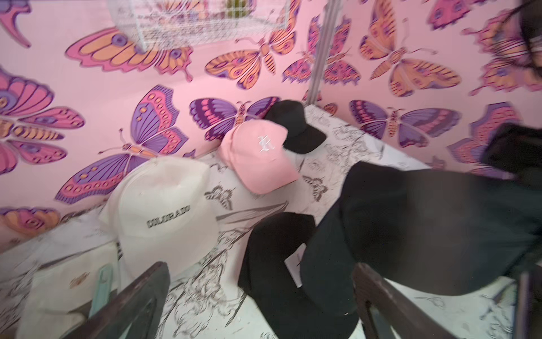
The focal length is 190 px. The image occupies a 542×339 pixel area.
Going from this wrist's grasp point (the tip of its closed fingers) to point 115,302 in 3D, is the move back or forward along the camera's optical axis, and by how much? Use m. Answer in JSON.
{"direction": "back", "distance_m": 0.027}

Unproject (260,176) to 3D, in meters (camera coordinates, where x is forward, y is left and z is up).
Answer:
(0.491, 0.003, -0.025)

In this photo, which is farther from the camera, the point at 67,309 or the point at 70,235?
the point at 70,235

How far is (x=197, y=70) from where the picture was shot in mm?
473

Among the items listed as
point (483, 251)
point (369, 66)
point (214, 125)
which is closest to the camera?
point (483, 251)

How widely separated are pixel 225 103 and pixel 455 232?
1.816 feet

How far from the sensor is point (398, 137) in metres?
0.685

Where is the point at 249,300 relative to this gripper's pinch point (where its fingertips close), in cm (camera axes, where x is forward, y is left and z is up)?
(24.4, 2.3, -17.5)

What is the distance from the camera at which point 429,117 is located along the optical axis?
59.6 cm

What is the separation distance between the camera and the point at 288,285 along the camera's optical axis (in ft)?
1.043

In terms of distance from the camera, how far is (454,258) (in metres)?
0.157

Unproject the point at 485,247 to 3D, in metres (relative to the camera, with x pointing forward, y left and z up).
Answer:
(0.148, -0.174, -0.059)

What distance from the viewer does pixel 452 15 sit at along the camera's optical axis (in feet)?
1.573

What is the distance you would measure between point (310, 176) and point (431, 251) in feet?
1.266

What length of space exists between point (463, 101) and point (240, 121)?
648mm

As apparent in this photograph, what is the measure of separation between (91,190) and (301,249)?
479 mm

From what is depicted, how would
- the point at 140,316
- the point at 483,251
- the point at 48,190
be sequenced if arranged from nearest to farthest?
the point at 140,316 → the point at 483,251 → the point at 48,190

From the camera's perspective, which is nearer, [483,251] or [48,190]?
[483,251]

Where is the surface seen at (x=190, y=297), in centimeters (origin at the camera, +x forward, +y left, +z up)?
(33.7, 12.7, -21.9)

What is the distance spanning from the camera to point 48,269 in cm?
35.1

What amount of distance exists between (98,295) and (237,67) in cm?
56.2

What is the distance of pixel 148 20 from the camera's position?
360mm

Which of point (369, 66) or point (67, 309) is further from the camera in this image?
point (369, 66)

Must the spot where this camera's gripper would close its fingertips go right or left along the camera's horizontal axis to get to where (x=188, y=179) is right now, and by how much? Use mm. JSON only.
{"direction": "left", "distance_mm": 142}

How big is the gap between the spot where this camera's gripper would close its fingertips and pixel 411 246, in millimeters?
158

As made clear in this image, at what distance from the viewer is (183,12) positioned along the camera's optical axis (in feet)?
1.292

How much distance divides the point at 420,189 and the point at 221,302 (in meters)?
0.340
